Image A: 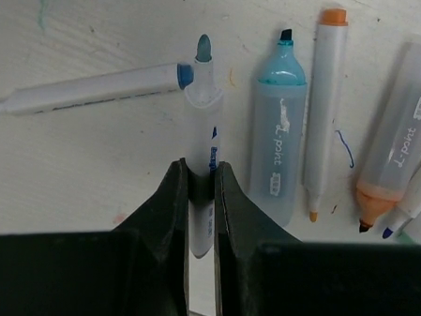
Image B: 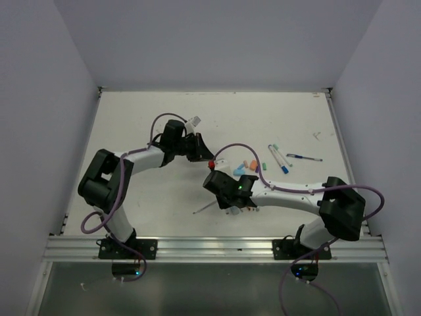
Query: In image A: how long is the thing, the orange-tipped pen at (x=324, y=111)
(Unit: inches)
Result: About 4.4 inches.
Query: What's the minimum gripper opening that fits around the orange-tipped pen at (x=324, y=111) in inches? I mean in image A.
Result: About 0.5 inches.
